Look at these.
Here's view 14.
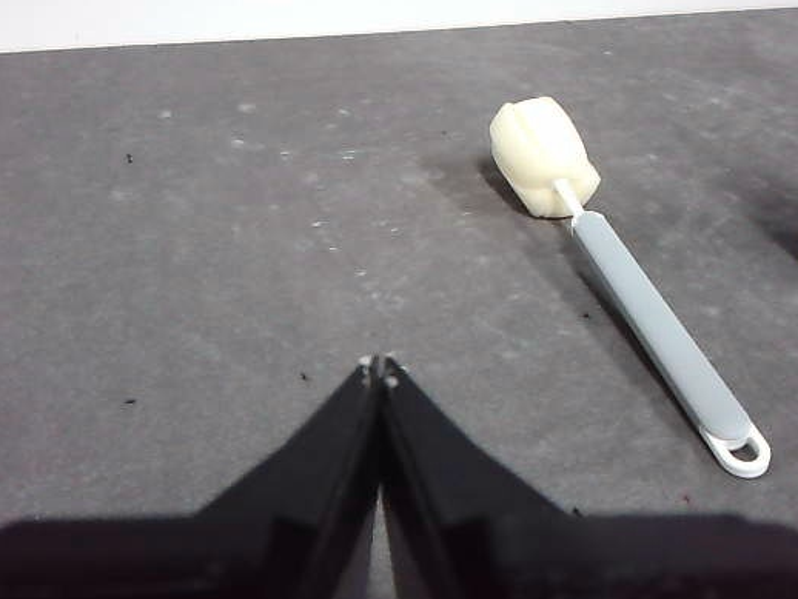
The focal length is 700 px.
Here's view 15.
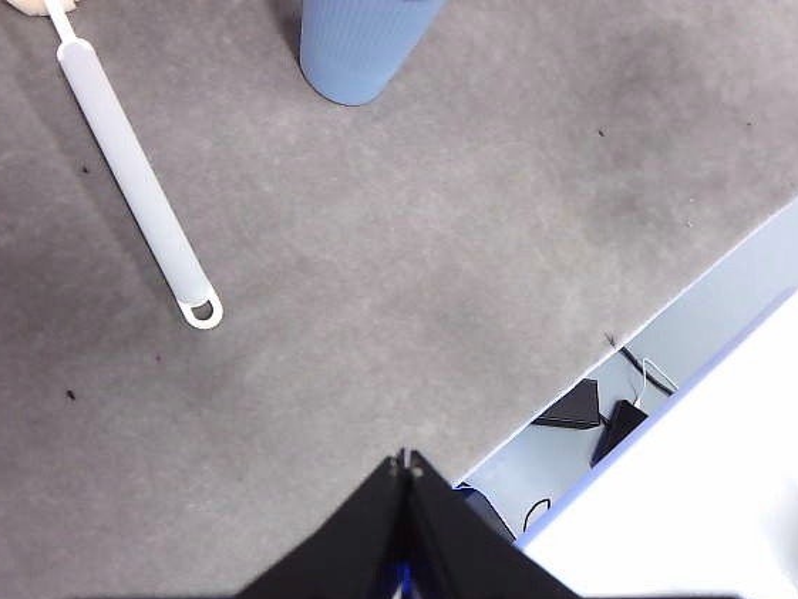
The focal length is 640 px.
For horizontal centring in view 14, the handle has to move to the left.
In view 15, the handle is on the left.
